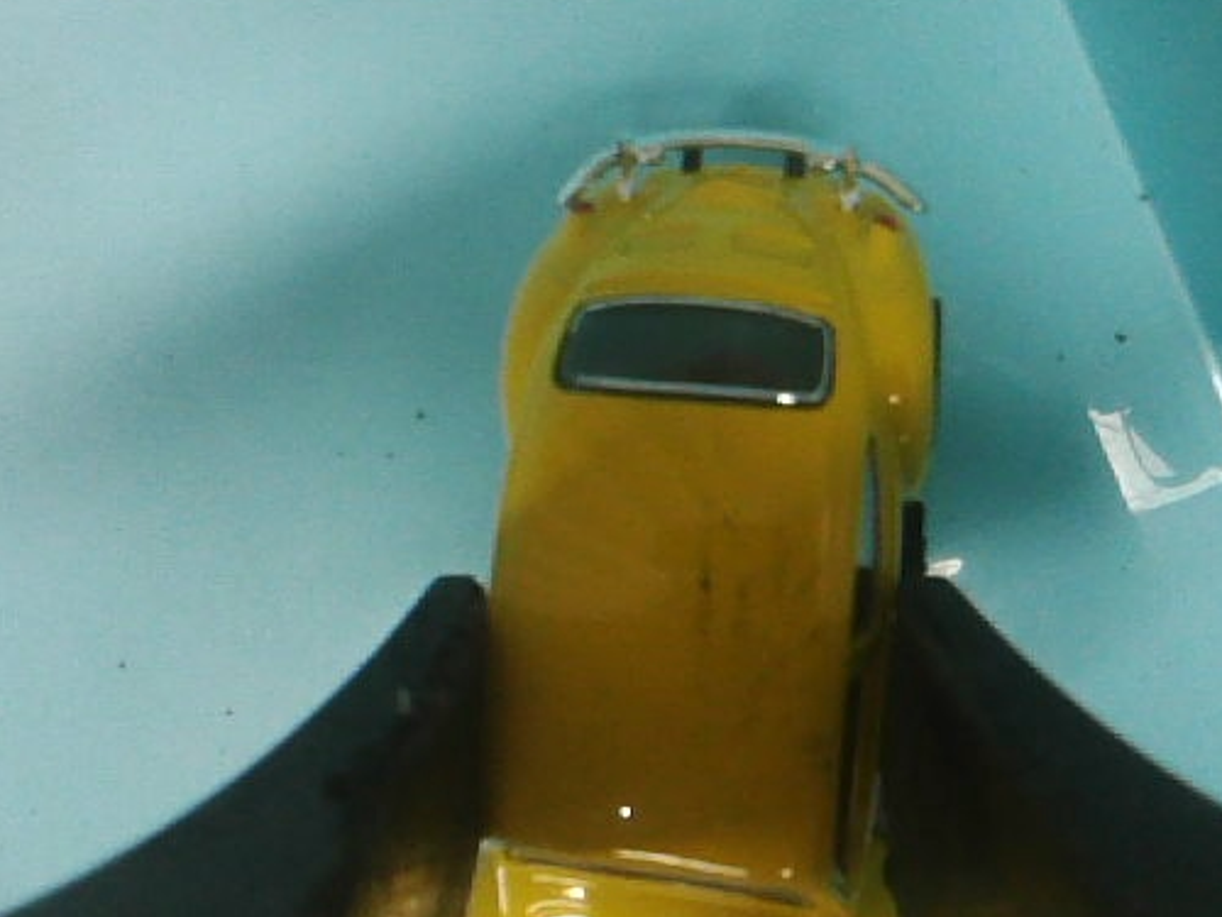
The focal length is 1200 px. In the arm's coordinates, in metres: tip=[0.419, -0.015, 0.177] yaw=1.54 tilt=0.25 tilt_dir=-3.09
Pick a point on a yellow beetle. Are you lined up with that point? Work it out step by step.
Yellow beetle: at (697, 583)
Where the gripper would land: (681, 726)
Offset right in the image ≈ 0.000 m
Offset up in the image ≈ 0.018 m
Image right, in the arm's axes = (cos(yaw), sin(yaw)) = (cos(1.54), sin(1.54)) = (0.031, 1.000)
Image up, in the arm's axes = (-sin(yaw), cos(yaw)) = (-1.000, 0.031)
Move = offset right × image right + offset up × image up = 0.000 × (0.031, 1.000) + 0.018 × (-1.000, 0.031) = (-0.018, 0.001) m
Goal = tip + move = (0.419, -0.015) + (-0.018, 0.001) = (0.401, -0.014) m
Distance to move = √((-0.018)² + 0.001²) = 0.018 m
Lined up (within 0.02 m)? 0.018 < 0.02, so yes
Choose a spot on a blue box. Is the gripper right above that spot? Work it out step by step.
Blue box: at (199, 213)
Where the gripper would land: (681, 726)
Offset right in the image ≈ -0.070 m
Offset up in the image ≈ 0.048 m
Image right, in the arm's axes = (cos(yaw), sin(yaw)) = (cos(1.54), sin(1.54)) = (0.031, 1.000)
Image up, in the arm's axes = (-sin(yaw), cos(yaw)) = (-1.000, 0.031)
Move = offset right × image right + offset up × image up = -0.070 × (0.031, 1.000) + 0.048 × (-1.000, 0.031) = (-0.050, -0.069) m
Goal = tip + move = (0.419, -0.015) + (-0.050, -0.069) = (0.369, -0.084) m
Distance to move = √((-0.050)² + (-0.069)²) = 0.085 m
Lined up (within 0.02 m)? 0.085 ≥ 0.02, so no
